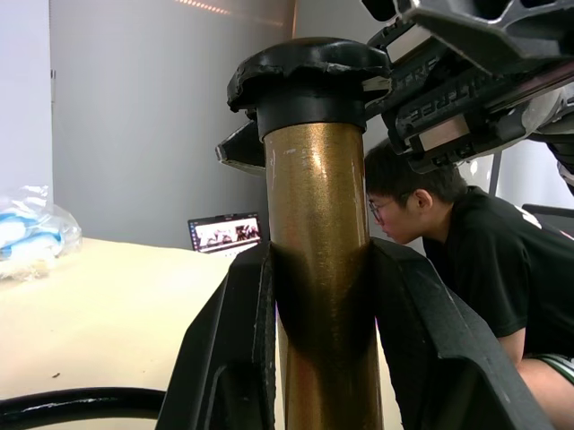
<question>Estimate the true distance between point (503, 318) and the seated person at (476, 270). Use inches. Number only.</question>
<answer>4.0</answer>
<question>Depth of the seated person at (476, 270) from the viewer (inches)? Number only.</question>
<answer>27.8</answer>
<question>please estimate depth for point (503, 318)
Use inches. Number only.</question>
<answer>26.4</answer>
<question>Along the viewing direction, how far away is point (32, 245) (inches)? Number only.</question>
<answer>22.7</answer>
<question>I want to know how far point (333, 40) is from the camera. Use inches. Number only.</question>
<answer>3.1</answer>
